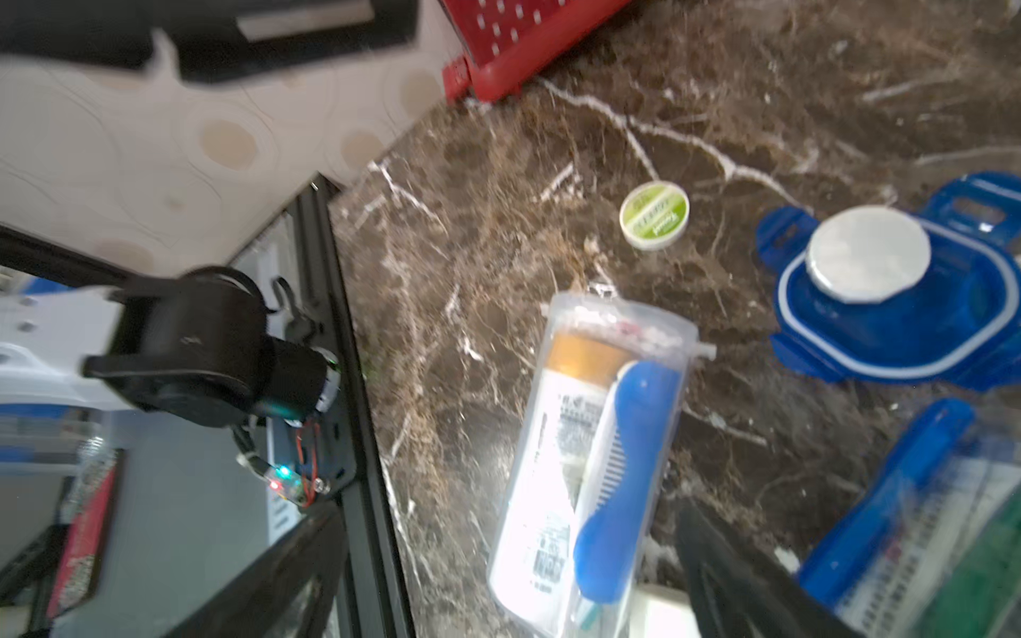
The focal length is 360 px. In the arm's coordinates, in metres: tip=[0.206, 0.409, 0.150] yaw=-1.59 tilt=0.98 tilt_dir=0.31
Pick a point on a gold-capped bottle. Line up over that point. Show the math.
Gold-capped bottle: pixel (553, 459)
Going straight down, the gripper lands at: (583, 512)
Error right in the image ≈ -0.011 m
Error up in the image ≈ 0.020 m
Image right, in the arm's axes = (cos(yaw), sin(yaw)) = (cos(-1.59), sin(-1.59)) = (-0.019, -1.000)
Image up, in the arm's axes = (-sin(yaw), cos(yaw)) = (1.000, -0.019)
Move = error right · image right + error up · image up = -0.011 · (-0.019, -1.000) + 0.020 · (1.000, -0.019) = (0.020, 0.011) m
Target = tip + move = (0.206, 0.409) + (0.020, 0.011) = (0.226, 0.420) m
Distance to move = √(0.020² + 0.011²) = 0.023 m
Lined up before moving (within 0.02 m)? 0.023 ≥ 0.02, so no
